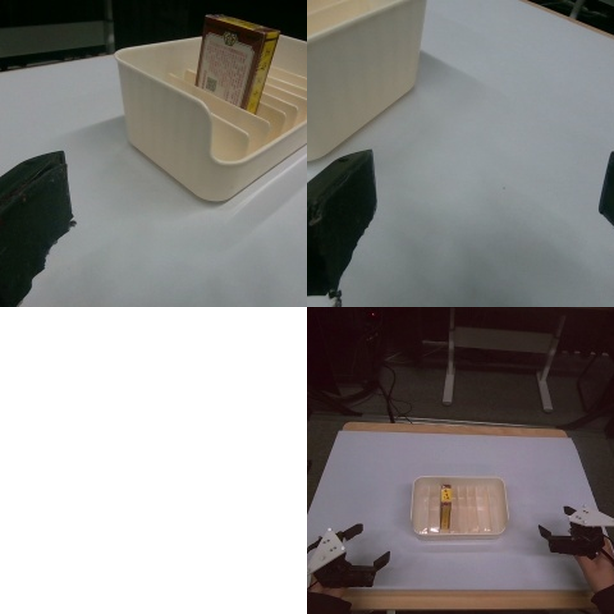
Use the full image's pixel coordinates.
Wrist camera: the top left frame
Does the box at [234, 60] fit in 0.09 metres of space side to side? yes
